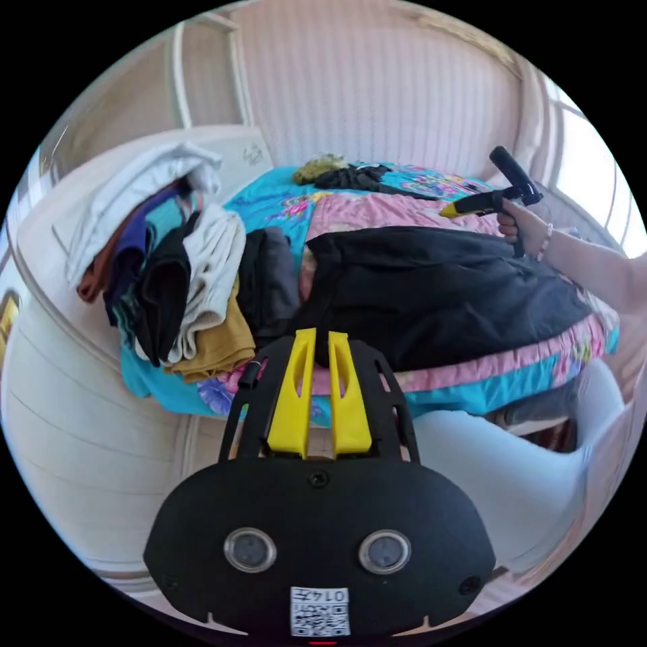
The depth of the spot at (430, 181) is 108.3 centimeters.
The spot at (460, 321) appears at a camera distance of 33.4 centimeters.
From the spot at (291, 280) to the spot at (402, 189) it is 109.4 centimeters.
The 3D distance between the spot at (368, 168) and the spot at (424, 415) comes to 157.6 centimeters.
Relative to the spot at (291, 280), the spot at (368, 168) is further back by 71.0 centimeters.
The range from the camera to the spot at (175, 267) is 19.5 centimeters.
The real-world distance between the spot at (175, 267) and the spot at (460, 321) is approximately 50.0 centimeters.
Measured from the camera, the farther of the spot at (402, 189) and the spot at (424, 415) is the spot at (402, 189).
